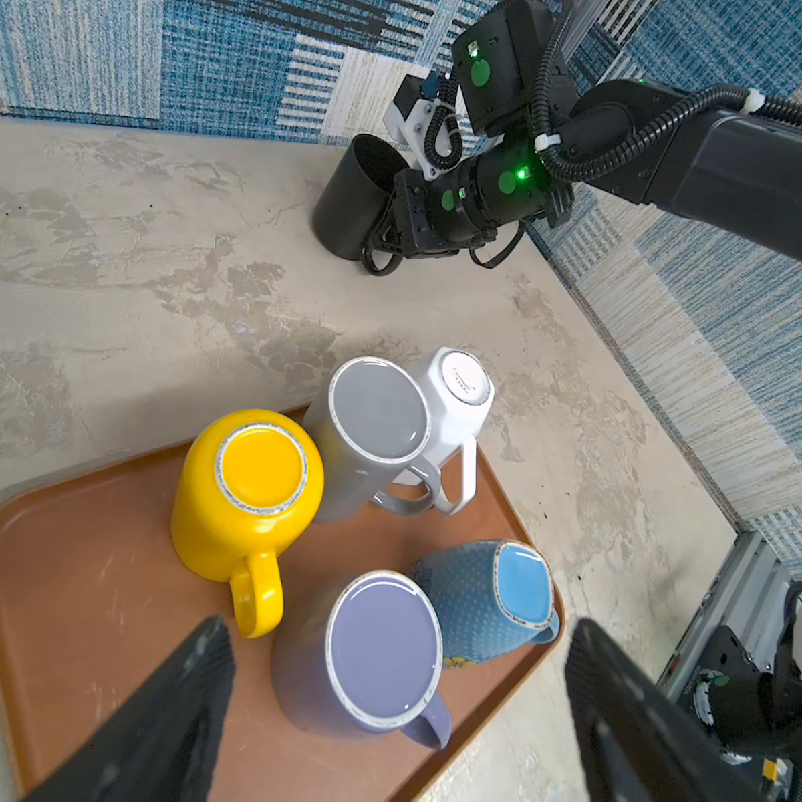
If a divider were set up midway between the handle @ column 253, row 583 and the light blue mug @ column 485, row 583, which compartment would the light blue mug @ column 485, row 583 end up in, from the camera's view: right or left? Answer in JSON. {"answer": "right"}
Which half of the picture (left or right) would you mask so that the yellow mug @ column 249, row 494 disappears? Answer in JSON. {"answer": "left"}
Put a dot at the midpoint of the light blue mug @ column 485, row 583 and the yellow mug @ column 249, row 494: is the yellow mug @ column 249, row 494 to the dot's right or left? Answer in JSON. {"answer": "left"}
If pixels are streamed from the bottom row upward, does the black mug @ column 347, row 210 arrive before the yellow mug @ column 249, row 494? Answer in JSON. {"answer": "no"}
